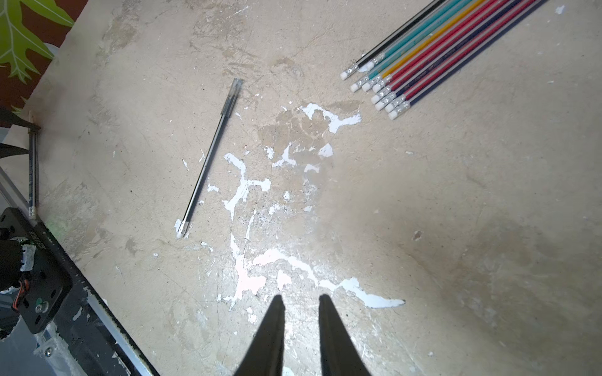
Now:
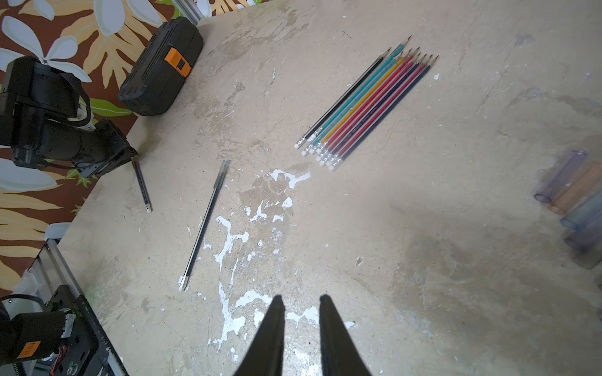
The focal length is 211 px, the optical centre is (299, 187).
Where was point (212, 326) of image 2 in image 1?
[222, 282]
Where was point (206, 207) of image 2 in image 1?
[210, 139]
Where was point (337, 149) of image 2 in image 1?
[404, 90]
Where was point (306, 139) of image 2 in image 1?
[358, 68]
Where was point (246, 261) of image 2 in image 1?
[267, 214]
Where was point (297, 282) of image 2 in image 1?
[334, 248]
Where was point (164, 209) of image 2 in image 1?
[147, 132]
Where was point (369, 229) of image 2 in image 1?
[435, 200]
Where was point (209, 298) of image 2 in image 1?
[218, 250]
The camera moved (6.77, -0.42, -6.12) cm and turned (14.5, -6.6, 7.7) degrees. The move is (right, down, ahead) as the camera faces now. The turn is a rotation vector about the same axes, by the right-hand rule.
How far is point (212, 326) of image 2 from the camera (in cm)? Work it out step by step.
In image 1: (222, 282)
Lens distortion: small, but non-square pixels can throw off triangulation
Depth ≈ 26.1 cm
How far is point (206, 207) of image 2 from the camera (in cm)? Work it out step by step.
In image 1: (210, 139)
Lens distortion: small
Corrected for the turn = (210, 139) rotated by (-14.5, 6.6, -7.7) degrees = (237, 204)
Shift in x = 237 − 206 = 31 px
Pixels from centre = 237 − 299 = -62 px
Depth = (focal length × move right − pixels from centre × move ahead) ÷ shift = (211 × 6.77 − (-62) × (-6.12)) ÷ 31 = (1428.47 − 379.44) ÷ 31 = 1049.03 ÷ 31 = 33.8 cm
